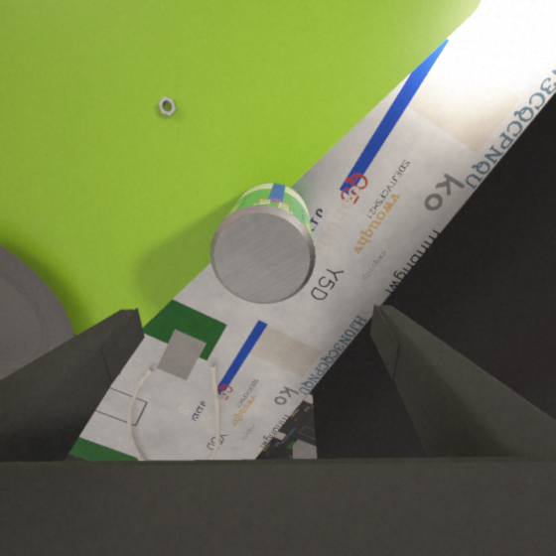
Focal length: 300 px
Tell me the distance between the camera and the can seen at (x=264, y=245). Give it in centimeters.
20.2 cm
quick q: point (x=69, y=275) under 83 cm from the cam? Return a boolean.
True
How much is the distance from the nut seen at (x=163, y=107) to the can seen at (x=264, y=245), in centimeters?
16.7 cm
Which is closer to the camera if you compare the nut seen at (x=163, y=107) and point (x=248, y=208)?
Point (x=248, y=208)
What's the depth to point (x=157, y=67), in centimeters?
25.4 cm
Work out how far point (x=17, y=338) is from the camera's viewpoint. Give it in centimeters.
38.3 cm
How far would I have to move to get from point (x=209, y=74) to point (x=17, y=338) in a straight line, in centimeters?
39.2 cm
